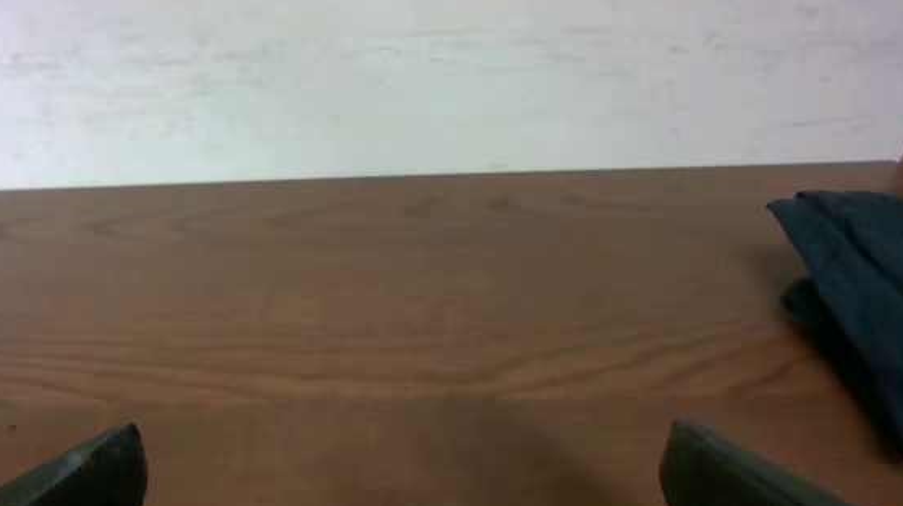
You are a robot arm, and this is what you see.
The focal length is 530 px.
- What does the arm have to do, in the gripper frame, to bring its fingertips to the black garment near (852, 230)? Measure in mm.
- 275 mm to the right, 36 mm down and 231 mm forward
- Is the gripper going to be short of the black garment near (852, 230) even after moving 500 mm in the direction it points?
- Nope
